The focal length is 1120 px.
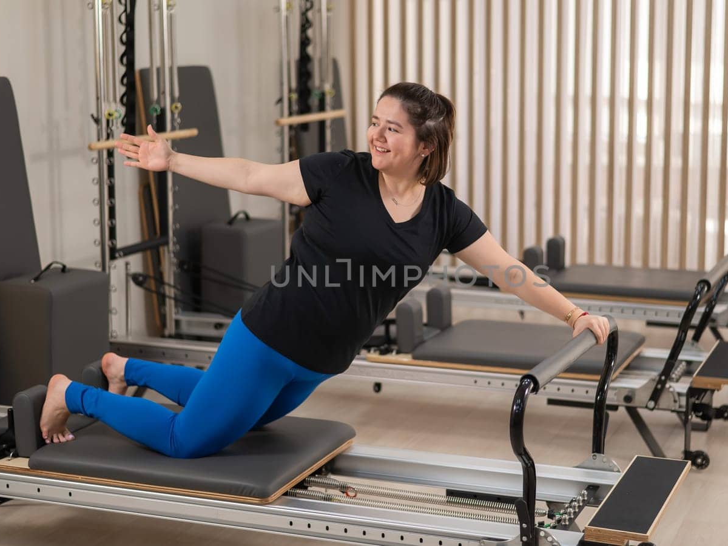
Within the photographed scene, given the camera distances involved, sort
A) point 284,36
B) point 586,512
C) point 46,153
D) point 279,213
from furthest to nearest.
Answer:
1. point 279,213
2. point 284,36
3. point 46,153
4. point 586,512

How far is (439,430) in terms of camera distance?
12.1ft

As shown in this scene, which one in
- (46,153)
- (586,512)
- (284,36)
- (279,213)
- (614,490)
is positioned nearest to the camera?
(614,490)

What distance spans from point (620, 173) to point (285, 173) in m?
3.68

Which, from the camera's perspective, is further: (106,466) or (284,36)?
(284,36)

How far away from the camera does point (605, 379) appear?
2411 millimetres

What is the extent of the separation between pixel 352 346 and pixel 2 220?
1.51m

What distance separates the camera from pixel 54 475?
2.56 meters

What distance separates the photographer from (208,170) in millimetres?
2323

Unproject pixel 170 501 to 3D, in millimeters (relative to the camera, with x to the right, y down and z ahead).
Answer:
(-422, 498, 2460)

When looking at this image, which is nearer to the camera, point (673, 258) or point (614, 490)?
point (614, 490)

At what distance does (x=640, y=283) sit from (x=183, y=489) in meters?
2.57

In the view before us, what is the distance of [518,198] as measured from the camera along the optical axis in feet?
19.2

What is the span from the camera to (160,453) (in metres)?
2.57

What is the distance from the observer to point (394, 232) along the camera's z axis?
90.4 inches

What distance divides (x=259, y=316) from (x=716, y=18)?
3.83 m

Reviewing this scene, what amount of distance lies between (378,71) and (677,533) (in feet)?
12.4

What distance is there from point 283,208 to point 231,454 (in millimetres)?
2695

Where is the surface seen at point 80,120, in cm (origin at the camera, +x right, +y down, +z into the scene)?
(-105, -57, 421)

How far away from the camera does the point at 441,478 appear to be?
2.67 m

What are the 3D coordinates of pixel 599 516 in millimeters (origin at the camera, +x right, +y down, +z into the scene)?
(465, 481, 2194)

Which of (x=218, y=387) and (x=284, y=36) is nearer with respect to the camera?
(x=218, y=387)

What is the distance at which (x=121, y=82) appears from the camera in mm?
4160
